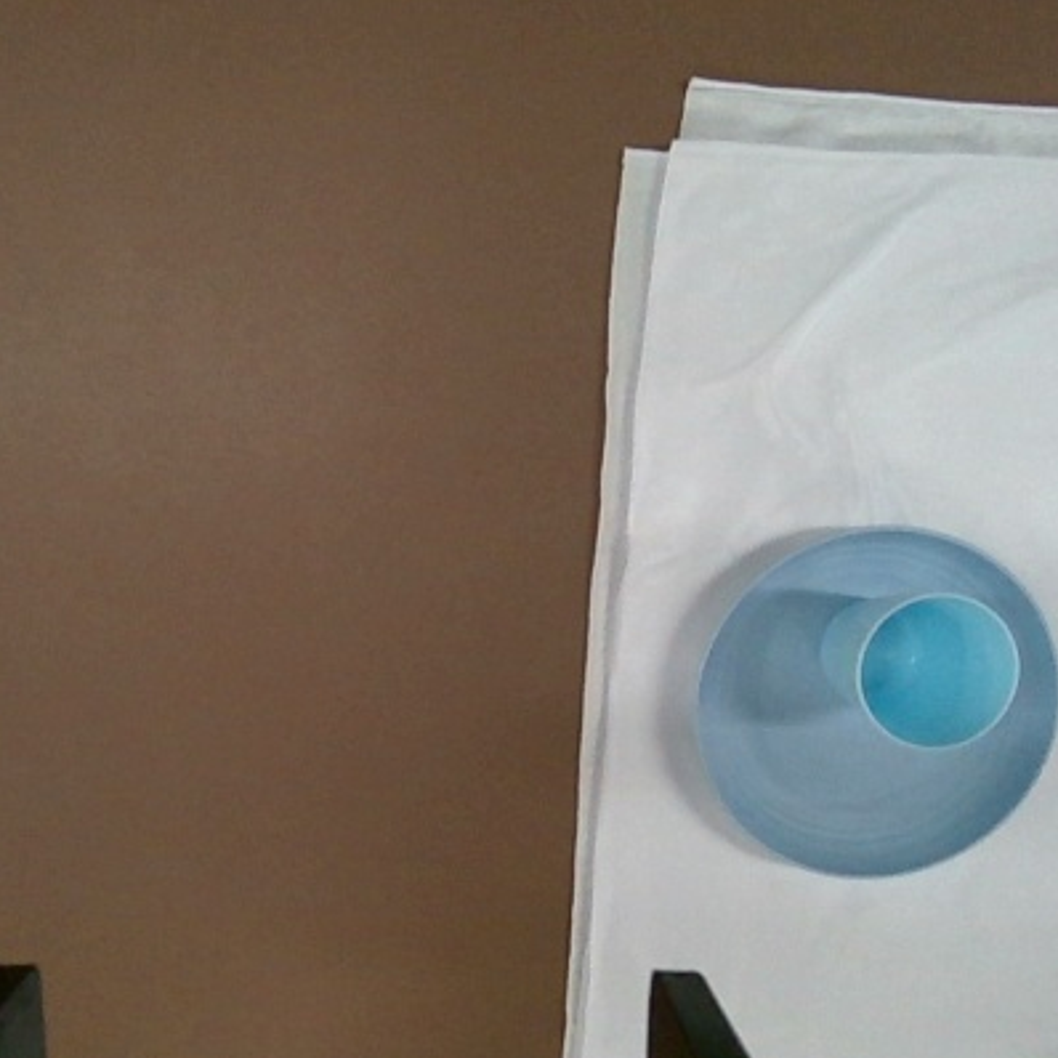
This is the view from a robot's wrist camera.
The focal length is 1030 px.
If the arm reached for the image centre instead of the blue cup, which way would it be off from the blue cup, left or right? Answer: left
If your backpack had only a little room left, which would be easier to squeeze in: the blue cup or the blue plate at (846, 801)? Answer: the blue cup
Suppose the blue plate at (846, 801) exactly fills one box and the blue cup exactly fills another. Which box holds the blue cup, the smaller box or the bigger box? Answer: the smaller box
